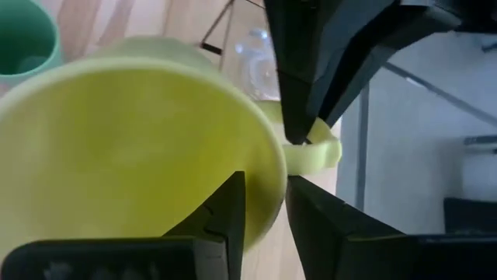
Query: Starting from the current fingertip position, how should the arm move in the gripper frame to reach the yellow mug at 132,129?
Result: left by 6.7 cm, up by 1.7 cm, forward by 2.2 cm
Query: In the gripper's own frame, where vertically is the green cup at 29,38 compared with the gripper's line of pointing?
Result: up by 6.2 cm
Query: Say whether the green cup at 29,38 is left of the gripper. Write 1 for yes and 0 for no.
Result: 1
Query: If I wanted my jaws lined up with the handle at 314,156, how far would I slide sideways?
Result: right by 1.7 cm
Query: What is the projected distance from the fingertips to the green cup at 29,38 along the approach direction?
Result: 21.0 cm
